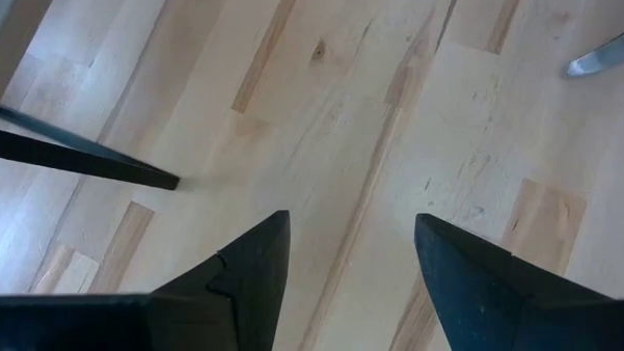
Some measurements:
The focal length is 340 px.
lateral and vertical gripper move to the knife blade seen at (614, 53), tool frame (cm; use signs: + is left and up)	-19.6, 5.1
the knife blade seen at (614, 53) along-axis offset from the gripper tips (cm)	15.3
